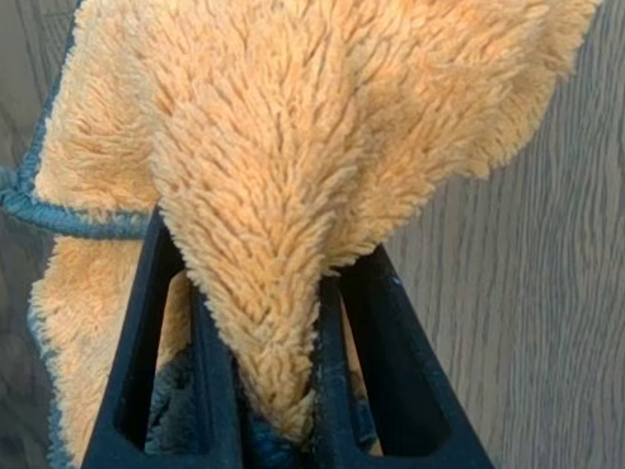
The camera's distance to the point at [522, 425] is greater than its distance to the point at [574, 120] by 9 cm.
The point at [463, 240] sits 49 cm from the camera.
From where the picture was taken, the point at [605, 174] is about 48 cm away.
